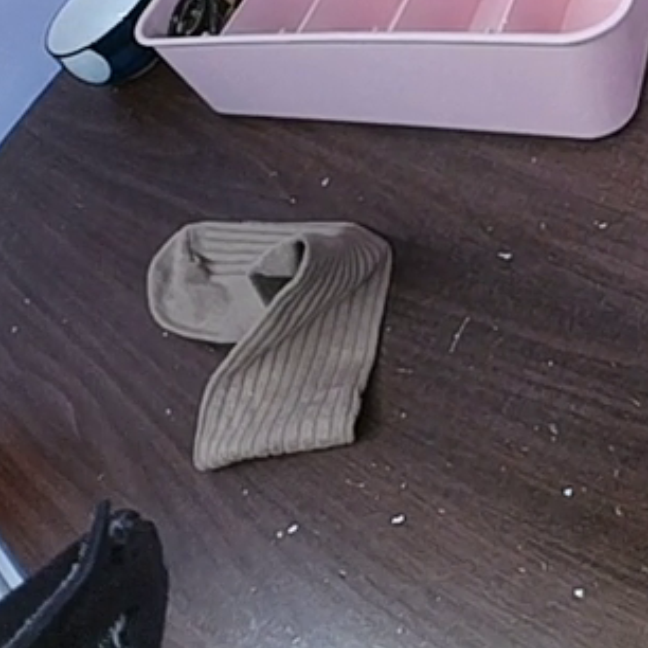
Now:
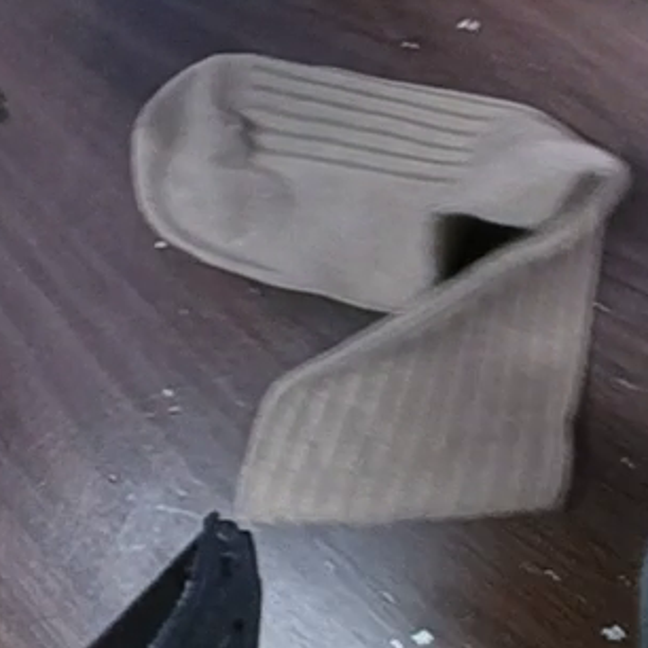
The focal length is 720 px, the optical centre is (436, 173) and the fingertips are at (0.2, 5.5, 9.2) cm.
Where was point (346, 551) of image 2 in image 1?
[254, 483]
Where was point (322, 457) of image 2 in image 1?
[233, 424]
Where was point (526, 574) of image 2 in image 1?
[347, 486]
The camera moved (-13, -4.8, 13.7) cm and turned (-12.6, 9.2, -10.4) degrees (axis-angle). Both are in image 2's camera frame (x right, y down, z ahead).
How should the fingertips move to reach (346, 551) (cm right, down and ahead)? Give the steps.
Match in image 1: (254, 483)
Lens distortion: large, but it mostly cancels out here
Corrected for the turn = (254, 483) rotated by (12.6, -9.2, 10.4) degrees = (101, 275)
Parallax in y = 275 − 551 = -276 px
Pixels from centre = 275 − 173 = 102 px
Depth = (focal length × move down − pixels from centre × move ahead) / parallax = (720 × (-4.8) − 102 × 13.7) / (-276) = (-3456 − 1397.4) / (-276) = -4853.4 / (-276) = 17.6 cm
Right of the camera ≈ -2.5 cm
Down from the camera ≈ 10.3 cm
From the fingertips = (right, down, depth) − fingertips = (-2.5, 10.3, 17.6) − (0.2, 5.5, 9.2) = (-2.7, 4.8, 8.4) cm
Between the fingers? no
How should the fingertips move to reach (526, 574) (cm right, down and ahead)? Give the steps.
Match in image 1: (347, 486)
Lens distortion: too large to triangulate
Estimated depth ≈ 16.9 cm
Right of the camera ≈ 2.4 cm
Down from the camera ≈ 10.6 cm
From the fingertips = (right, down, depth) − fingertips = (2.4, 10.6, 16.9) − (0.2, 5.5, 9.2) = (2.2, 5.1, 7.7) cm
Between the fingers? no
